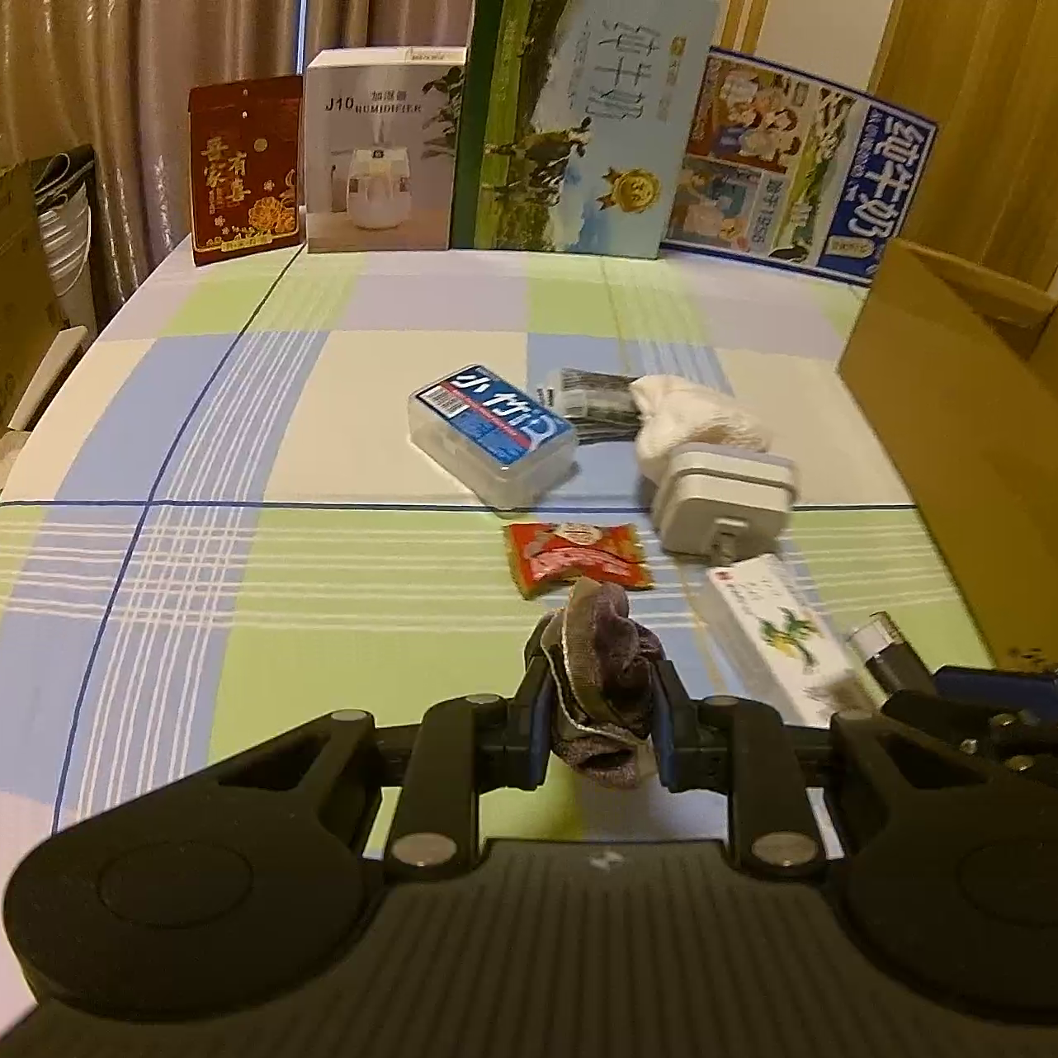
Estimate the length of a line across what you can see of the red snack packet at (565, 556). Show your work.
Real size ≈ 6.8 cm
Endpoints: (509, 561), (642, 551)
Size in the image = √((642 − 509)² + (561 − 551)²) = 133 px
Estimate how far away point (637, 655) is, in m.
0.141
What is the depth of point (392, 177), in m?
0.450
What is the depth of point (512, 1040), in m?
0.036
